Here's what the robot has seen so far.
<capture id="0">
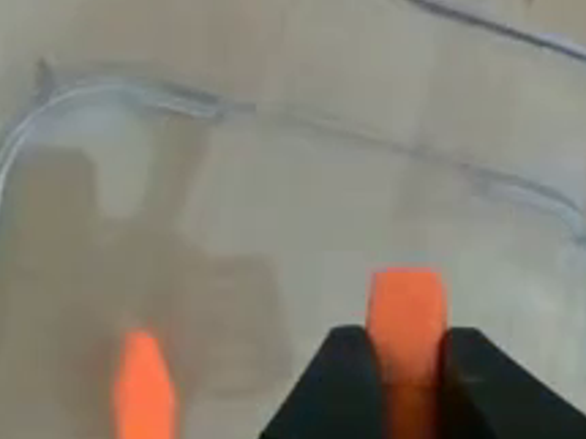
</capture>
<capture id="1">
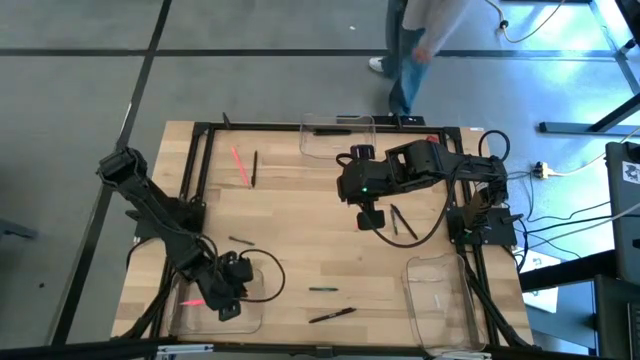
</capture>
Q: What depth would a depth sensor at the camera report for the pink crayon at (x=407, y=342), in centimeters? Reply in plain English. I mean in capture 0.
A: About 9.8 centimeters from the camera.
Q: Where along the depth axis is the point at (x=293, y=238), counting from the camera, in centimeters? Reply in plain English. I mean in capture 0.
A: Close to 19.0 centimeters.
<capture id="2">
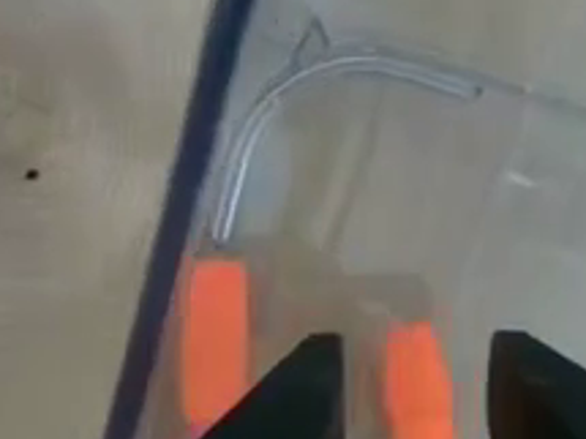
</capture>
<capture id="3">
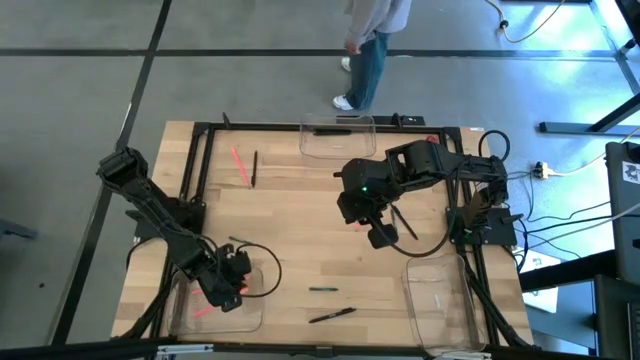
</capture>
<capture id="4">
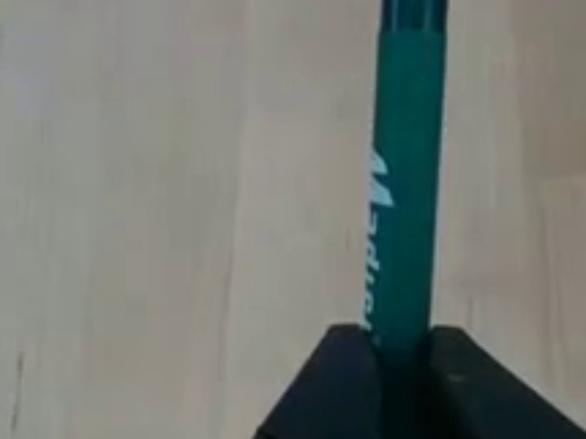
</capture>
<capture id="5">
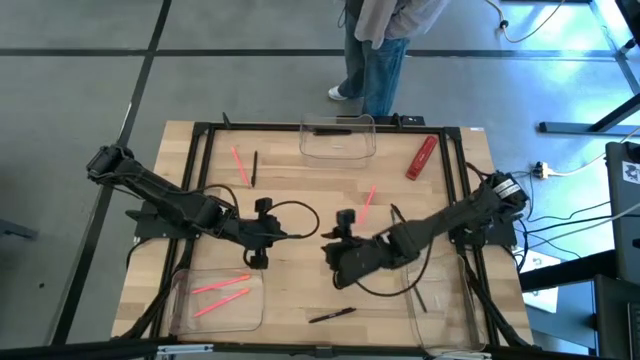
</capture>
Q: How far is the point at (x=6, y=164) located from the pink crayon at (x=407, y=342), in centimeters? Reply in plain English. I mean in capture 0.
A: 10.3 centimeters
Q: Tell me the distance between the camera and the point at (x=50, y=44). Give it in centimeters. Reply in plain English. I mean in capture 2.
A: Roughly 14.9 centimeters from the viewpoint.
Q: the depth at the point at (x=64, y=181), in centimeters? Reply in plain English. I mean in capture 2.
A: Roughly 15.0 centimeters.
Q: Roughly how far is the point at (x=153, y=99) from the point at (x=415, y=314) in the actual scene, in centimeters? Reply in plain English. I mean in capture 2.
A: Best guess: 6.1 centimeters.
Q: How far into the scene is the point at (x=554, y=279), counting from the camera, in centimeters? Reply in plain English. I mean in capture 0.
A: It's 21.1 centimeters away.
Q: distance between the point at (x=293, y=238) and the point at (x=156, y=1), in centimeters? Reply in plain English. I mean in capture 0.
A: Approximately 5.6 centimeters.
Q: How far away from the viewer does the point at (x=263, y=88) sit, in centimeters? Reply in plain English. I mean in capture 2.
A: 15.6 centimeters or so.
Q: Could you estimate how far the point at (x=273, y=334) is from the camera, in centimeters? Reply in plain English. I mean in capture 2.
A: It's 15.7 centimeters away.
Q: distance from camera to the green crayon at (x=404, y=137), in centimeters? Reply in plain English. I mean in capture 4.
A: Approximately 10.3 centimeters.
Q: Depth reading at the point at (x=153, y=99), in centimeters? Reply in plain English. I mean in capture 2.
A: It's 15.2 centimeters away.
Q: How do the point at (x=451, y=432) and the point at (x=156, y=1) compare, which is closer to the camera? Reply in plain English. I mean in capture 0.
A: The point at (x=451, y=432).
